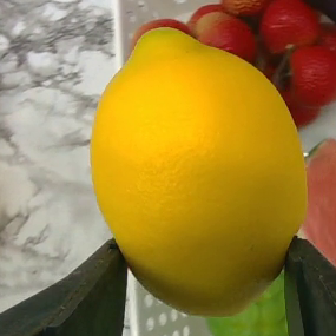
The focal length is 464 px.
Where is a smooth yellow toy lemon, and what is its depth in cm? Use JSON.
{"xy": [199, 164], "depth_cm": 11.0}
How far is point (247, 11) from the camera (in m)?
0.293
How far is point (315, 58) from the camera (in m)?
0.274
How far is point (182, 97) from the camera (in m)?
0.112
